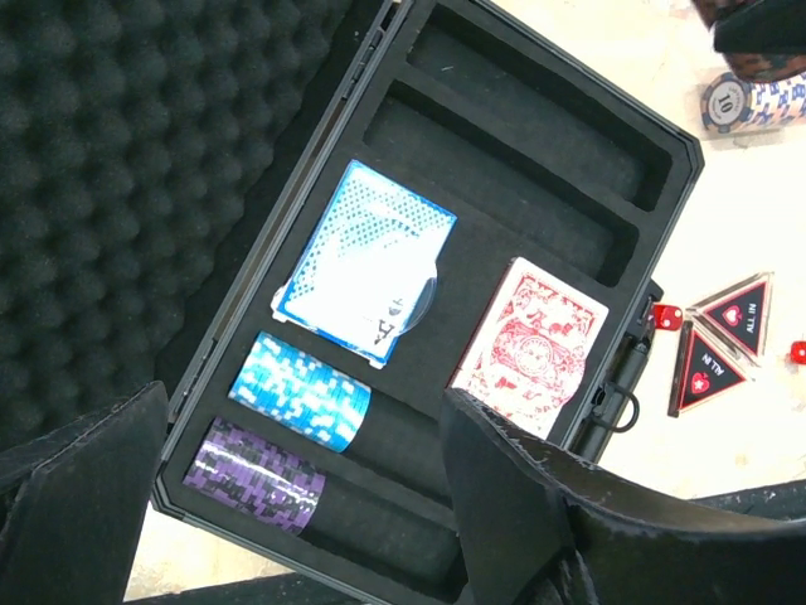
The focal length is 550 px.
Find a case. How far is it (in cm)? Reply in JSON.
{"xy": [465, 107], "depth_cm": 30.3}
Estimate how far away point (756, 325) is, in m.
0.394
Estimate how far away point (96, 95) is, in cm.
20.5
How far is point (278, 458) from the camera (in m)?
0.286
